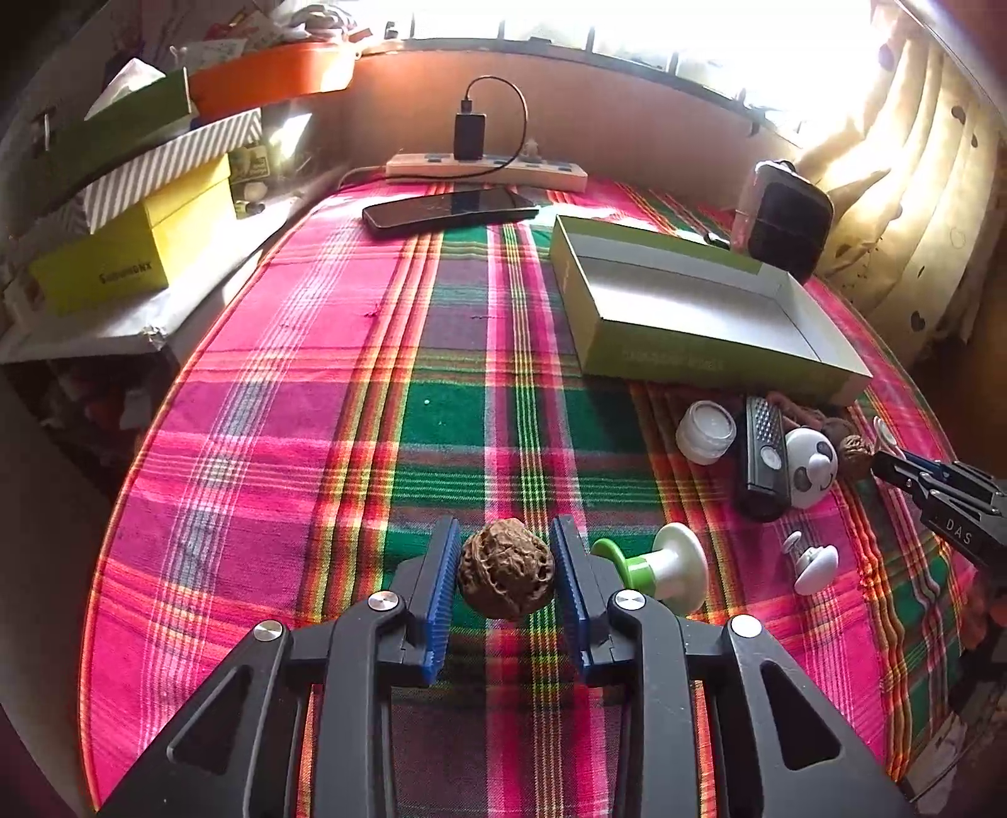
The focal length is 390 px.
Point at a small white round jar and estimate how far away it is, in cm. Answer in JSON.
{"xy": [707, 431], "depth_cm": 16.1}
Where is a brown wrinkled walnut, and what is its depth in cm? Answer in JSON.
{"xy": [507, 568], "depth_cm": 9.7}
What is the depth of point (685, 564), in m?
0.111
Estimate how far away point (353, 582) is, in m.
0.123
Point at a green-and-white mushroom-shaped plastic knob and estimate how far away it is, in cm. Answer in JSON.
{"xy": [661, 564], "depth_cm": 11.4}
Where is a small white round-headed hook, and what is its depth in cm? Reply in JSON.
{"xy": [812, 564], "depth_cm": 11.9}
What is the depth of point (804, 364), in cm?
18.5
